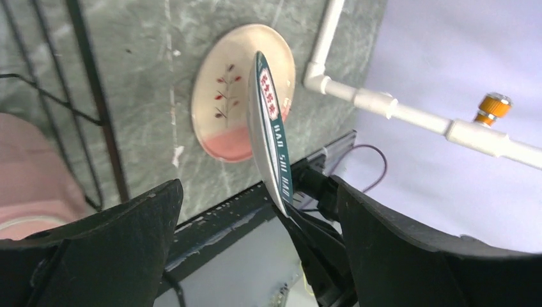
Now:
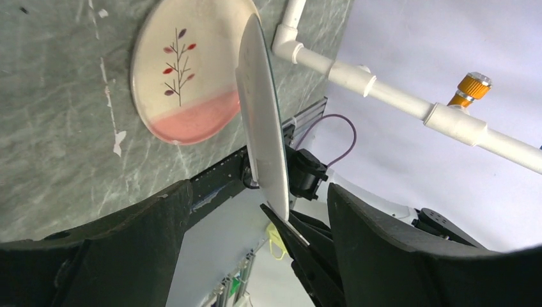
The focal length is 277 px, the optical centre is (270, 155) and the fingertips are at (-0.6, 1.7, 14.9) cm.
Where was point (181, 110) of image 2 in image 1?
[227, 131]
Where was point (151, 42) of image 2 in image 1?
[208, 74]
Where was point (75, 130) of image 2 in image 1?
[148, 141]
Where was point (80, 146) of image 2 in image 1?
[149, 156]
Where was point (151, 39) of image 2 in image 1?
[207, 72]
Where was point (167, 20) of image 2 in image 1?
[220, 58]
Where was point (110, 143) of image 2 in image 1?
[171, 155]
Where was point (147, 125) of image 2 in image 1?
[200, 141]
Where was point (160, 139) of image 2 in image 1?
[209, 154]
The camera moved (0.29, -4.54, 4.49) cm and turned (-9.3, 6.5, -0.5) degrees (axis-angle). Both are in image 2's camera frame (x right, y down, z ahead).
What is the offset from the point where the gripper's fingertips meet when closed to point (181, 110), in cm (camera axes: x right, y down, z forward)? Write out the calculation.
Same point in image 1: (227, 131)
Lens distortion: small
Corrected for the turn = (227, 131) rotated by (9.3, -6.5, 0.5) degrees = (193, 83)
Parallax in y = 83 − 110 = -27 px
Pixels from centre = 83 − 155 = -72 px
Depth = (focal length × move down − pixels from centre × move ahead) ÷ parallax = (277 × (-4.54) − (-72) × 4.49) ÷ (-27) = (-1257.58 − (-323.28)) ÷ (-27) = -934.3 ÷ (-27) = 34.6 cm
Right of the camera = (x − centre x) × depth ÷ focal length = (181 − 270) × 34.6 ÷ 277 = -11.1 cm
Down from the camera = (y − centre y) × depth ÷ focal length = (110 − 155) × 34.6 ÷ 277 = -5.6 cm
Offset = (right, down, depth) − fingertips = (-11.1, -5.6, 34.6) − (-0.6, 1.7, 14.9) = (-10.5, -7.3, 19.7) cm
Between the fingers? no
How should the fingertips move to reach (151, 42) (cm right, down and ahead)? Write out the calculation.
Same point in image 1: (208, 74)
Lens distortion: small
Corrected for the turn = (208, 74) rotated by (9.3, -6.5, 0.5) degrees = (170, 18)
Parallax in y = 18 − 42 = -24 px
Pixels from centre = 18 − 155 = -137 px
Depth = (focal length × move down − pixels from centre × move ahead) ÷ parallax = (277 × (-4.54) − (-137) × 4.49) ÷ (-24) = (-1257.58 − (-615.13)) ÷ (-24) = -642.45 ÷ (-24) = 26.8 cm
Right of the camera = (x − centre x) × depth ÷ focal length = (151 − 270) × 26.8 ÷ 277 = -11.5 cm
Down from the camera = (y − centre y) × depth ÷ focal length = (42 − 155) × 26.8 ÷ 277 = -10.9 cm
Offset = (right, down, depth) − fingertips = (-11.5, -10.9, 26.8) − (-0.6, 1.7, 14.9) = (-10.9, -12.6, 11.9) cm
Between the fingers? no
